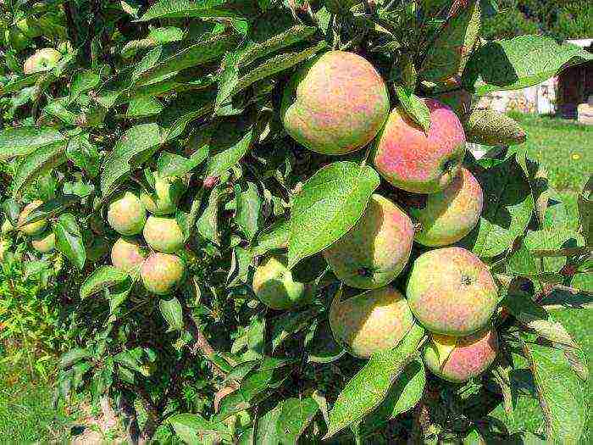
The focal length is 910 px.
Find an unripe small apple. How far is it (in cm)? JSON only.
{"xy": [451, 292], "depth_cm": 66.7}
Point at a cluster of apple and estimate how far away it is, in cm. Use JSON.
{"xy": [387, 229], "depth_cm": 64.9}
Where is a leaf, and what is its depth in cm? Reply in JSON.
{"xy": [373, 383], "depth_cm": 64.5}
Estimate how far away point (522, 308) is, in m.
0.698
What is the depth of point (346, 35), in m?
0.665
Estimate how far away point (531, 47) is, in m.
0.684
